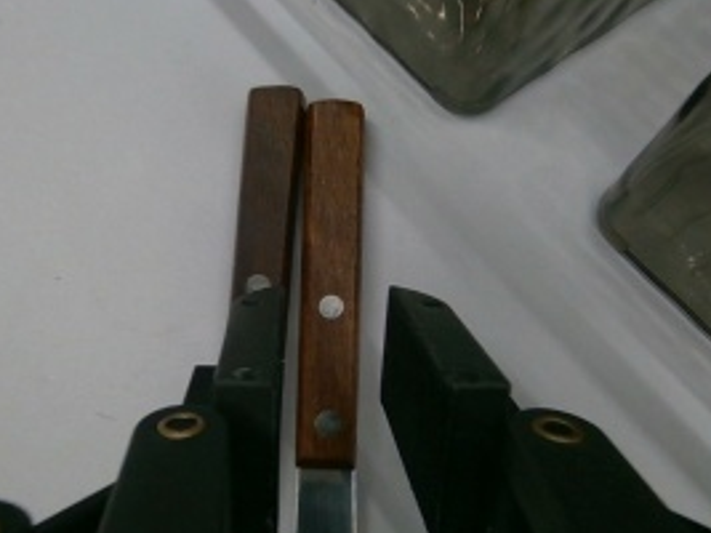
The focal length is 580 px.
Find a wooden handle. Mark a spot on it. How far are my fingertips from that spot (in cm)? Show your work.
Where the fingertips would meet: at (322, 324), depth ~ 11.2 cm
Wooden handle: at (334, 121), depth ~ 15.5 cm
Forward = object depth - fingertip depth = 15.5 - 11.2 = 4.3 cm
Right of the fingertips ~ 0.7 cm
Down from the fingertips ~ -5.2 cm
Straight-line distance = sqrt(forward**2 + right**2 + down**2) = sqrt(4.3**2 + 0.7**2 + (-5.2)**2) = 6.8 cm
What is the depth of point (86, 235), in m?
0.16
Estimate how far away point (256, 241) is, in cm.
14.5
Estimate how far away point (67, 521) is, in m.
0.06
